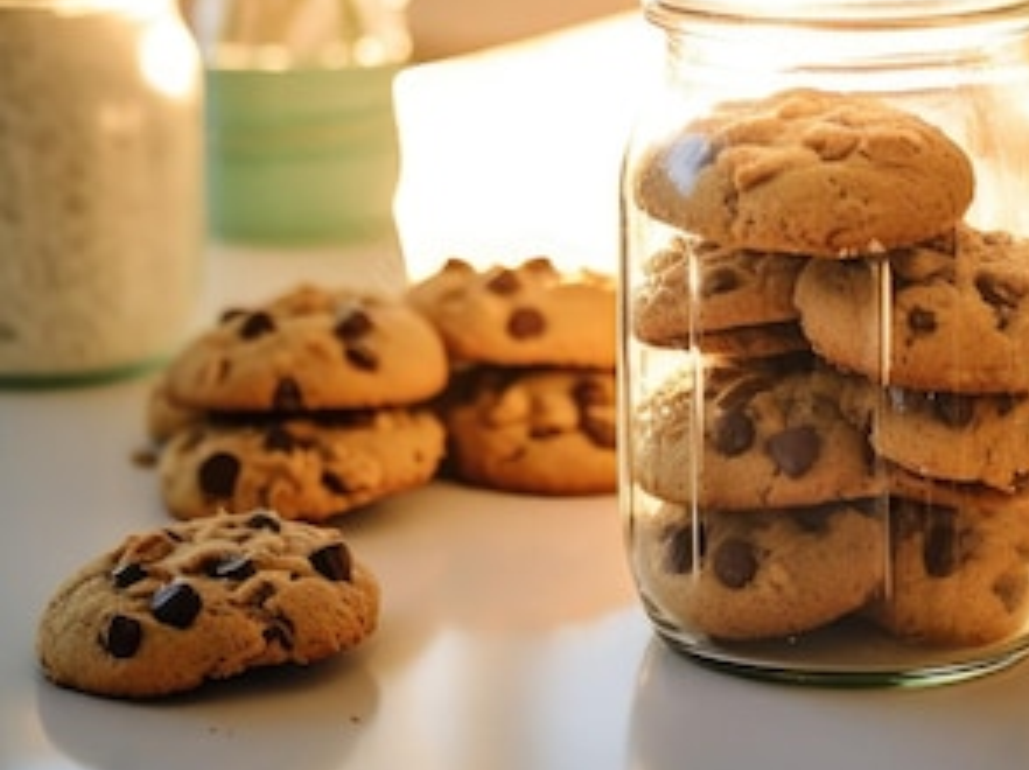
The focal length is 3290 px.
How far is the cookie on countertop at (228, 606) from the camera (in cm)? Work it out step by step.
Endpoints: (36, 654), (374, 578)
Physical span ≈ 8.5 cm
Apparent span = √((374 − 36)² + (654 − 578)²) = 346 px
Distance = focal length × physical span ÷ apparent span = 3290 × 8.5 ÷ 346 = 80.8 cm
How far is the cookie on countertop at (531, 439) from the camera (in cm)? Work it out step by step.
Endpoints: (446, 432), (617, 432)
Physical span ≈ 5.1 cm
Apparent span = 617 − 446 = 171 px
Distance = focal length × physical span ÷ apparent span = 3290 × 5.1 ÷ 171 = 98.1 cm
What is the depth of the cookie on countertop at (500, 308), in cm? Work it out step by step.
Endpoints: (409, 297), (617, 300)
Physical span ≈ 6.2 cm
Apparent span = √((617 − 409)² + (300 − 297)²) = 208 px
Distance = focal length × physical span ÷ apparent span = 3290 × 6.2 ÷ 208 = 98.1 cm
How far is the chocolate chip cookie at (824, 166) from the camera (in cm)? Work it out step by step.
Endpoints: (641, 160), (974, 194)
Physical span ≈ 8.3 cm
Apparent span = √((974 − 641)² + (194 − 160)²) = 335 px
Distance = focal length × physical span ÷ apparent span = 3290 × 8.3 ÷ 335 = 81.5 cm
